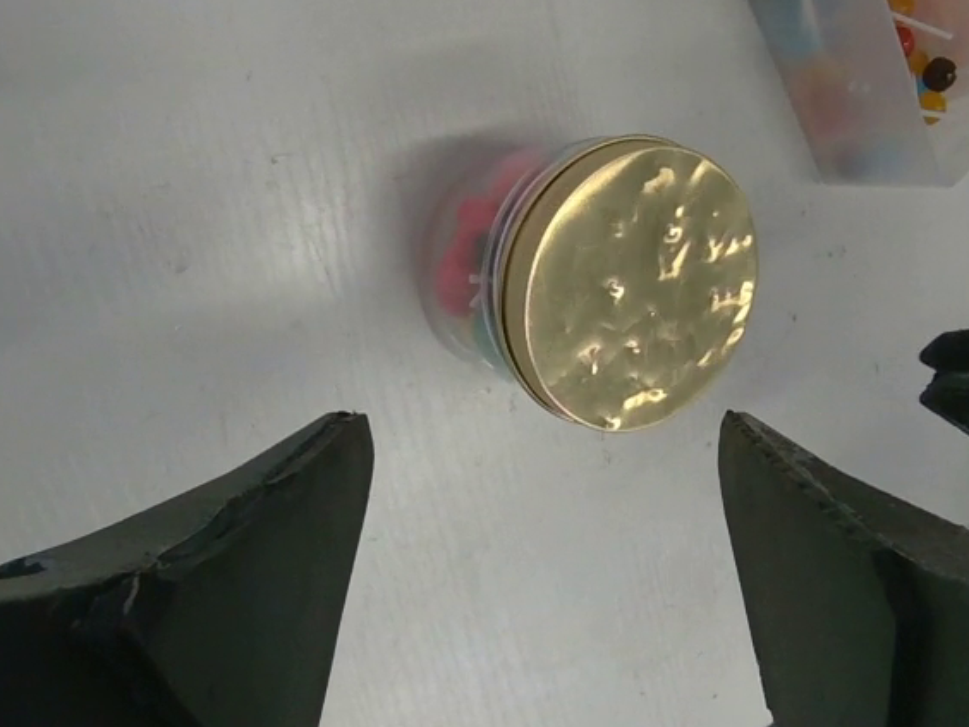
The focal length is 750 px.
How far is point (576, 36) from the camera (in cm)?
26.3
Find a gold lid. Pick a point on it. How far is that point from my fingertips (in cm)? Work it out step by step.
Where the fingertips would meet: at (542, 430), depth: about 14.9 cm
Gold lid: at (633, 248), depth: about 20.6 cm
Ahead = object depth - fingertip depth = 20.6 - 14.9 = 5.7 cm
Right of the fingertips: about 2.4 cm
Down from the fingertips: about -4.3 cm
Distance = sqrt(ahead^2 + right^2 + down^2) = sqrt(5.7^2 + 2.4^2 + (-4.3)^2) = 7.5 cm
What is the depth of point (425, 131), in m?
0.240
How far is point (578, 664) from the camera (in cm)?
31.5
